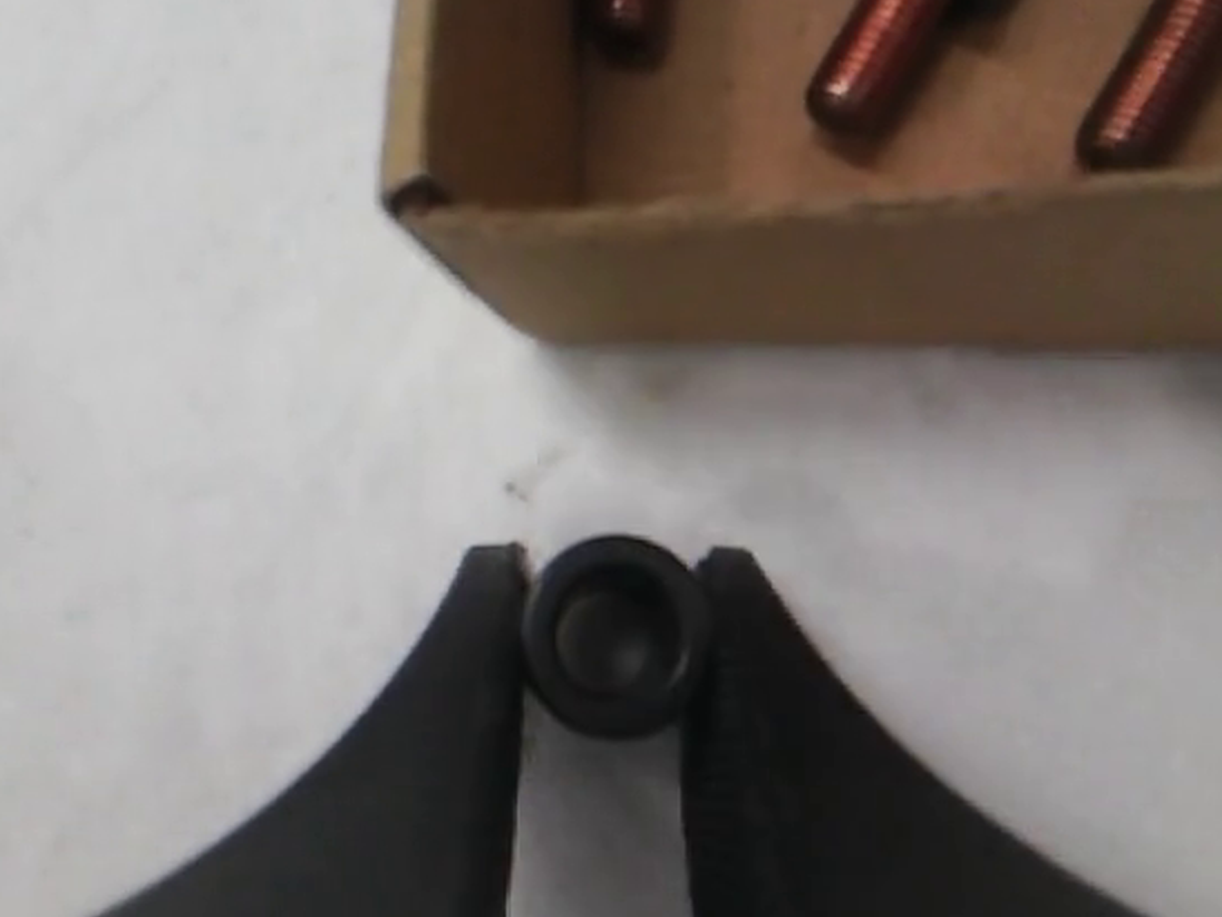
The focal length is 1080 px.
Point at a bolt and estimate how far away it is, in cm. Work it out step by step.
Position in the image: (1187, 36)
Edge pixels: (1141, 27), (1218, 73)
Apparent span = √((1218 − 1141)² + (73 − 27)²) = 90 px
Physical span ≈ 1.0 cm
Depth = focal length × physical span / apparent span = 1080 × 1.0 / 90 = 12.0 cm
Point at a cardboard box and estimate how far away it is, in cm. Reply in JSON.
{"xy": [899, 257], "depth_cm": 9.4}
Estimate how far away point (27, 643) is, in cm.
13.4
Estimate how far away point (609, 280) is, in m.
0.101
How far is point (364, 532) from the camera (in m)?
0.130
